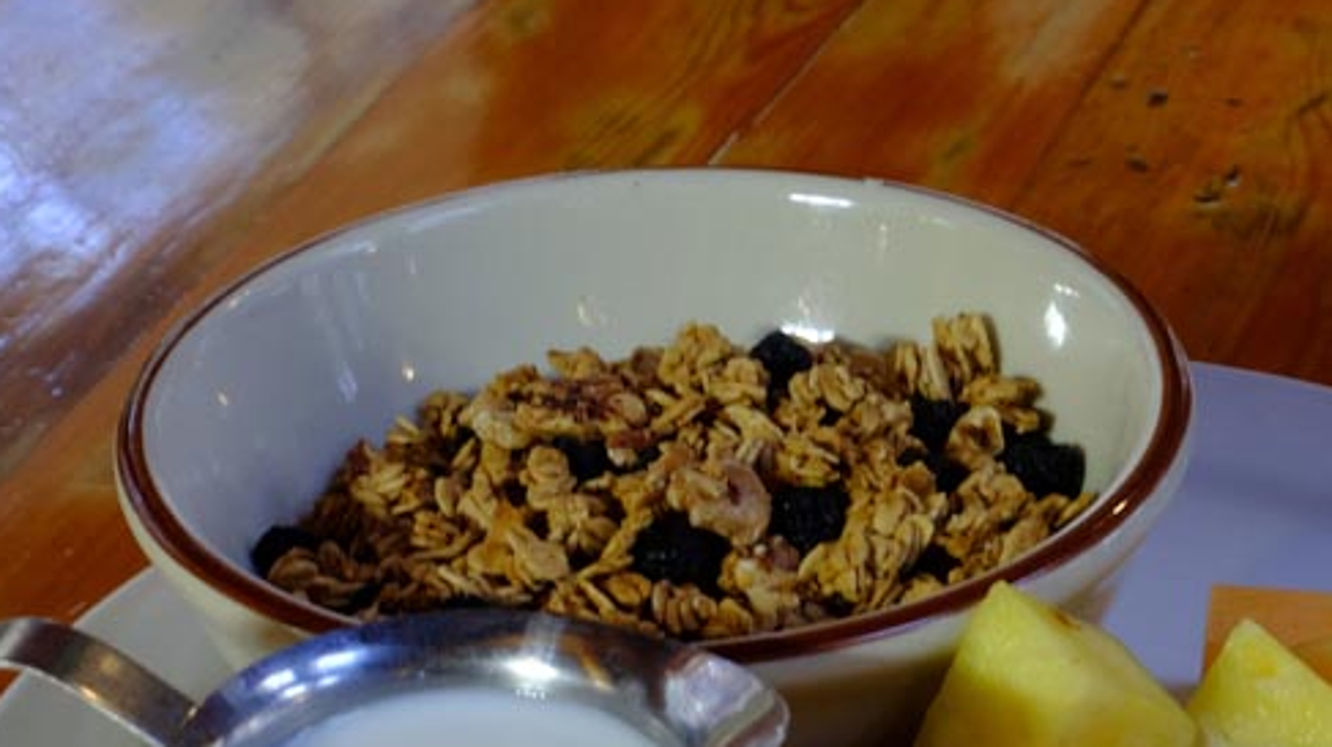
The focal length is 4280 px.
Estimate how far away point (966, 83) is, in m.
0.756
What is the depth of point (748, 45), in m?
0.774
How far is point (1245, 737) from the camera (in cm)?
52.8
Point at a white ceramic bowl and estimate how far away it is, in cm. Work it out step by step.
Location: (619, 299)
Edges: (143, 381), (1185, 422)
Apparent size = sqrt((1185 - 143)^2 + (422 - 381)^2) = 1043 px
Real size: about 14.6 cm
Distance = focal length * real size / apparent size = 4280 * 14.6 / 1043 = 59.9 cm
